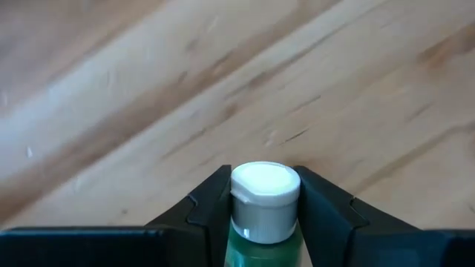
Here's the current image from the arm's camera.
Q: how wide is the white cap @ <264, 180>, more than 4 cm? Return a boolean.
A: false
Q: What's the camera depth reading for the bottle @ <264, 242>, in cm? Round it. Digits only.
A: 9
